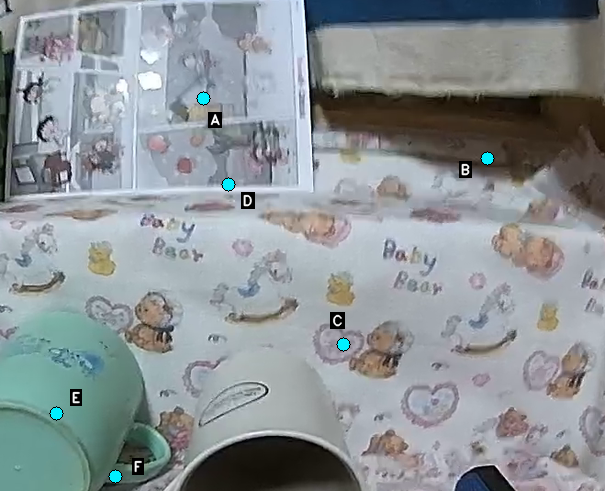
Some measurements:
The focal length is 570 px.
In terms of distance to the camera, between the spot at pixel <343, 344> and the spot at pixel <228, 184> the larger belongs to the spot at pixel <228, 184>.
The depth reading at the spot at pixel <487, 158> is 43 centimetres.
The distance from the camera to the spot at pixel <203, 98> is 40 centimetres.
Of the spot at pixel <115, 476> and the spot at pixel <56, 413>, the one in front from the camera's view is the spot at pixel <56, 413>.
